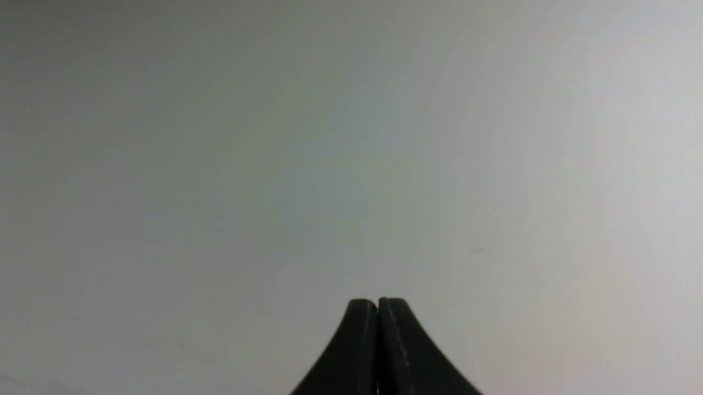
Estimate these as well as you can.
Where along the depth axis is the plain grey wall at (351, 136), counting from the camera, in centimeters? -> It's roughly 34.5 cm from the lens.
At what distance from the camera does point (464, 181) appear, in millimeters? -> About 354 mm from the camera.
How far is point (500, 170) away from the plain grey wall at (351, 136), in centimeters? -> Close to 10.9 cm.
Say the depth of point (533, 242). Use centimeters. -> Roughly 36.2 cm.
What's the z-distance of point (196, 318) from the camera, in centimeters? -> About 36.4 cm.
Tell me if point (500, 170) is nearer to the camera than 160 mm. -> no
